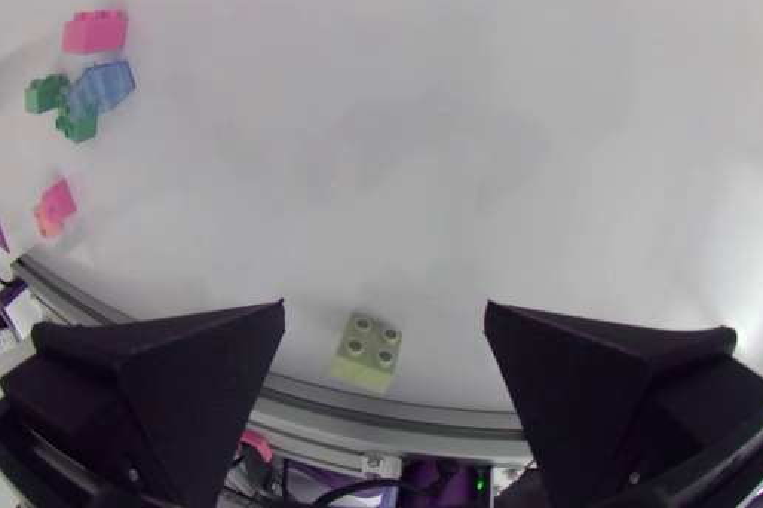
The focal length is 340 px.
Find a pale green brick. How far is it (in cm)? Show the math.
Pixel: (370, 349)
Opposite edges: (340, 342), (395, 362)
Apparent size = sqrt((395 - 340)^2 + (362 - 342)^2) = 59 px
Real size ≈ 2.9 cm
Distance from the camera = focal length * real size / apparent size = 340 * 2.9 / 59 = 16.7 cm
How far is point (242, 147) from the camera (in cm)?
14.7
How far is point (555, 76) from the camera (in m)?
0.110
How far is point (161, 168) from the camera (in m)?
0.162
